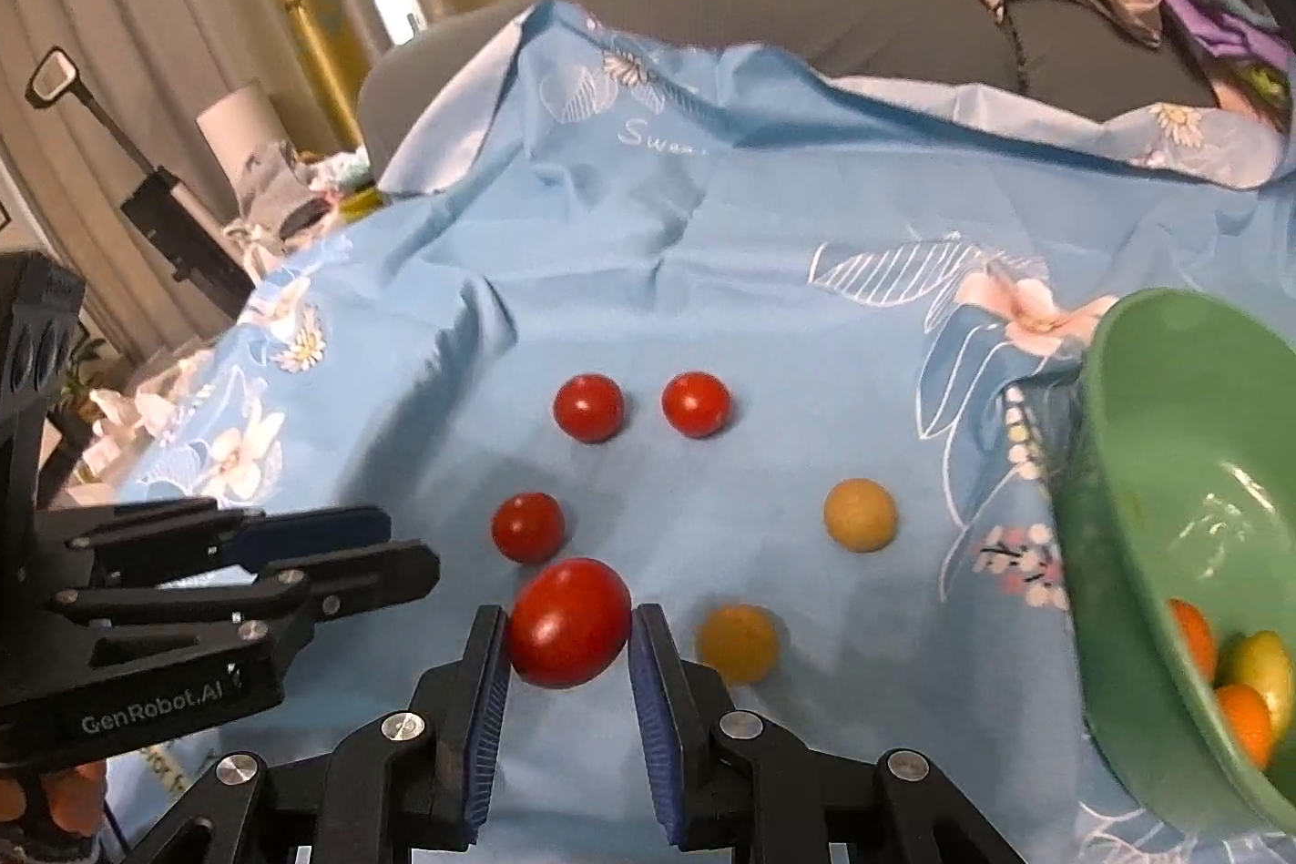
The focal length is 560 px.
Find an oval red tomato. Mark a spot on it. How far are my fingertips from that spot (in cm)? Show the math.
Where the fingertips would meet: pixel (573, 630), depth ≈ 12.9 cm
Oval red tomato: pixel (574, 614), depth ≈ 11.1 cm
Forward = object depth - fingertip depth = 11.1 - 12.9 = -1.8 cm
Right of the fingertips ≈ 0.0 cm
Down from the fingertips ≈ -0.9 cm
Total distance = √(forward² + right² + down²) = √((-1.8)² + 0.0² + (-0.9)²) = 2.0 cm
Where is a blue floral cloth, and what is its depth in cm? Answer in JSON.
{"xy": [898, 285], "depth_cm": 23.8}
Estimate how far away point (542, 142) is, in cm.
46.8
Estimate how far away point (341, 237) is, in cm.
54.1
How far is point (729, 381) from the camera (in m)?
0.255
